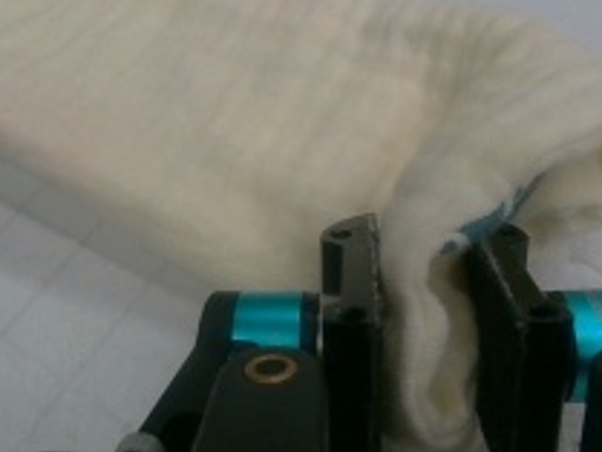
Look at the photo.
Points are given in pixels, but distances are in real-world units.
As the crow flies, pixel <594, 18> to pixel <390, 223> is nine centimetres.
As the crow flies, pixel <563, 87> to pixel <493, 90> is one centimetre.
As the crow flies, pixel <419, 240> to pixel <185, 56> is eight centimetres.
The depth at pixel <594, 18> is fifteen centimetres.
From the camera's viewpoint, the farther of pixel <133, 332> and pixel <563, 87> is pixel <133, 332>.
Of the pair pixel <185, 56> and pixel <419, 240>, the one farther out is pixel <185, 56>.
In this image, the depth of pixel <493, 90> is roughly ten centimetres.
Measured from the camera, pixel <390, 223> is ten centimetres away.
